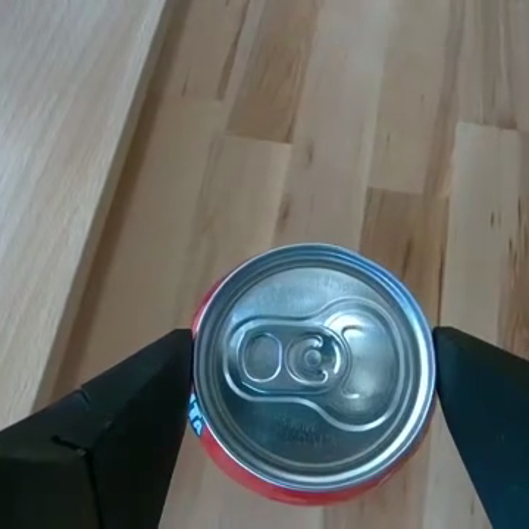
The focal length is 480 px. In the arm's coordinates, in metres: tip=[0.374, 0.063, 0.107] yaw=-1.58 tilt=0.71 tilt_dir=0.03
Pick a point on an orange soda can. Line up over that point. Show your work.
Orange soda can: at (313, 369)
Spot straight below the gripper: (317, 352)
Gap right in the image ≈ -0.001 m
Gap up in the image ≈ -0.004 m
Image right, in the arm's axes = (cos(yaw), sin(yaw)) = (cos(-1.58), sin(-1.58)) = (-0.009, -1.000)
Image up, in the arm's axes = (-sin(yaw), cos(yaw)) = (1.000, -0.009)
Move = gap right × image right + gap up × image up = -0.001 × (-0.009, -1.000) + (-0.004) × (1.000, -0.009) = (-0.004, 0.001) m
Target = tip + move = (0.374, 0.063) + (-0.004, 0.001) = (0.370, 0.064) m
Length of the move = √((-0.004)² + 0.001²) = 0.004 m
Lined up before the move (within 0.02 m)? 0.004 < 0.02, so yes
